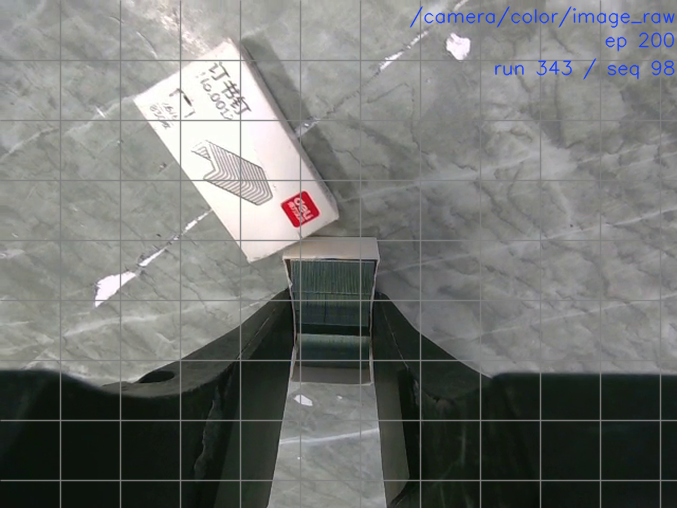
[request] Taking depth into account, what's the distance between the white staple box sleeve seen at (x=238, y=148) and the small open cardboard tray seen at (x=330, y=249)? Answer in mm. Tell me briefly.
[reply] Straight line: 42 millimeters.
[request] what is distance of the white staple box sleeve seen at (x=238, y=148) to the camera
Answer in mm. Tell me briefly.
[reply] 110 millimeters.
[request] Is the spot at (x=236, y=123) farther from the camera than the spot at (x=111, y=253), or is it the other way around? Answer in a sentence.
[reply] The spot at (x=111, y=253) is deeper.
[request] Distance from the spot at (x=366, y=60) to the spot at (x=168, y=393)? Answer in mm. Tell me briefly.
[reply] Close to 95 millimeters.
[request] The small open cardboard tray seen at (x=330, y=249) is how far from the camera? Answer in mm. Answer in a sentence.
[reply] The camera is 131 millimeters from the small open cardboard tray seen at (x=330, y=249).
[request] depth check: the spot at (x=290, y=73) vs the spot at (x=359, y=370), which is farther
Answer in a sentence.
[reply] The spot at (x=359, y=370) is the more distant one.
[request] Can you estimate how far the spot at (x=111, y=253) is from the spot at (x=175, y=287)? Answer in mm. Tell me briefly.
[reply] 24 millimeters
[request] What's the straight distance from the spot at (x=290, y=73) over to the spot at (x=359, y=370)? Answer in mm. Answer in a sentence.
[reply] That's roughly 101 millimeters.
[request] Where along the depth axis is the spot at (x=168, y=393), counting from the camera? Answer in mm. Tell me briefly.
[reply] Roughly 63 millimeters.
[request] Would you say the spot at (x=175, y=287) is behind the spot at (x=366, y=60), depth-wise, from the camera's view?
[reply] Yes
